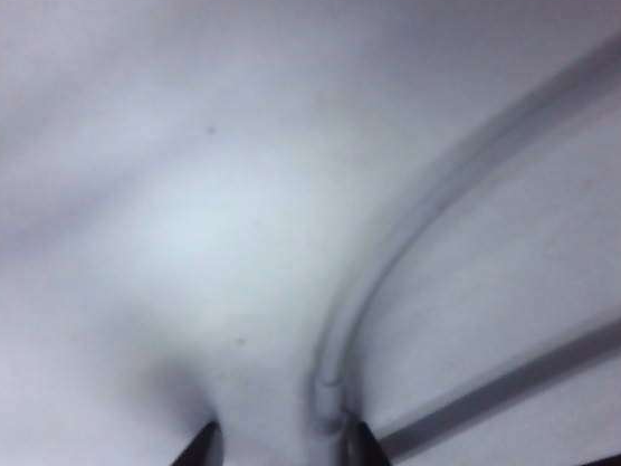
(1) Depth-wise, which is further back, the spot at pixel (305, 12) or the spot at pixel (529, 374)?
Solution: The spot at pixel (529, 374)
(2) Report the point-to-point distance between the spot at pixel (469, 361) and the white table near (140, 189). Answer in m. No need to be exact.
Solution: 0.07 m
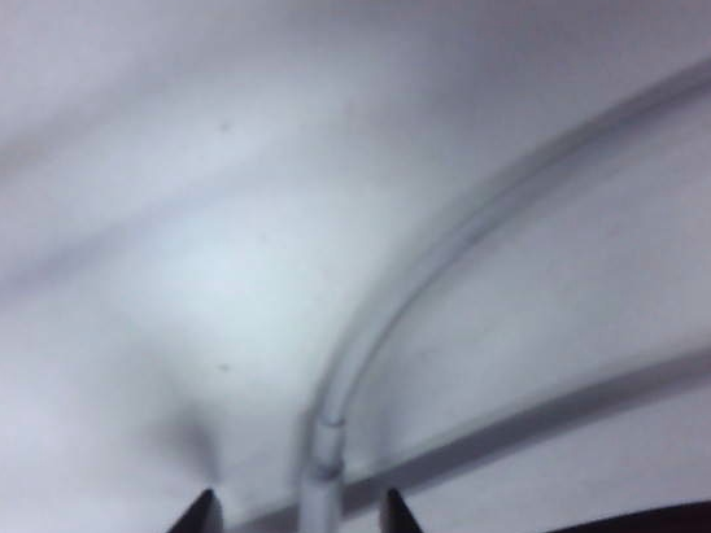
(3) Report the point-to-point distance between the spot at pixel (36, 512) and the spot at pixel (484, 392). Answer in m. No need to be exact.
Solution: 0.09 m
